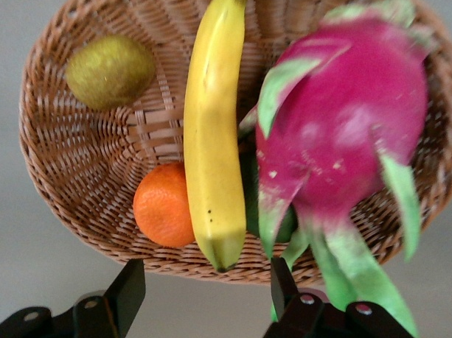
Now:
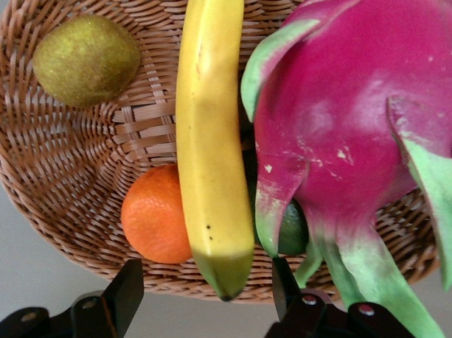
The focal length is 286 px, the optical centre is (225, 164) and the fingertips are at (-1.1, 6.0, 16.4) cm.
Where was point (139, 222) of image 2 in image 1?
[149, 210]
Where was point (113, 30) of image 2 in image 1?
[134, 47]
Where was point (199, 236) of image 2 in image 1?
[201, 219]
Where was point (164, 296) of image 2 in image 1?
[166, 277]
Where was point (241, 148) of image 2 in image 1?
[238, 150]
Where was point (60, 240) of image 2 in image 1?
[76, 224]
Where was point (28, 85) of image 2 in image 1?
[57, 89]
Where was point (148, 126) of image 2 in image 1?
[157, 128]
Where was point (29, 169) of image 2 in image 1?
[53, 161]
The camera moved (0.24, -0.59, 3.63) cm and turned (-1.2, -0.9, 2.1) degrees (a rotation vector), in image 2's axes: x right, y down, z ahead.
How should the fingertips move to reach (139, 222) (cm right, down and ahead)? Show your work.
Same point in image 1: (149, 210)
Lens distortion: small
With the camera's turn undone = (149, 210) rotated by (1.2, 0.9, -2.1) degrees = (156, 206)
Shift in x = 156 - 139 = 17 px
Pixels from centre = 156 - 225 = -69 px
Depth = (focal length * move right - pixels from centre * move ahead) / shift = (286 * 0.24 - (-69) * 3.63) / 17 = (68.64 - (-250.47)) / 17 = 319.11 / 17 = 18.8 cm
Right of the camera = (x - centre x) * depth / focal length = (139 - 225) * 18.8 / 286 = -5.7 cm
Down from the camera = (y - centre y) * depth / focal length = (222 - 164) * 18.8 / 286 = 3.8 cm
From the fingertips = (right, down, depth) - fingertips = (-5.7, 3.8, 18.8) - (-1.1, 6.0, 16.4) = (-4.6, -2.2, 2.4) cm
Would the fingertips close on that exact spot? no
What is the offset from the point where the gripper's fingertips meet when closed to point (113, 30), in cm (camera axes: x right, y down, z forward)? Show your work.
Same point in image 1: (134, 47)
Lens distortion: small
With the camera's turn undone = (134, 47) rotated by (1.2, 0.9, -2.1) degrees = (134, 44)
Shift in x = 134 - 113 = 21 px
Pixels from centre = 134 - 225 = -91 px
Depth = (focal length * move right - pixels from centre * move ahead) / shift = (286 * 0.24 - (-91) * 3.63) / 21 = (68.64 - (-330.33)) / 21 = 398.97 / 21 = 19.0 cm
Right of the camera ≈ -7.6 cm
Down from the camera ≈ -9.0 cm
From the fingertips = (right, down, depth) - fingertips = (-7.6, -9.0, 19.0) - (-1.1, 6.0, 16.4) = (-6.5, -15.0, 2.6) cm
Would the fingertips close on that exact spot? no
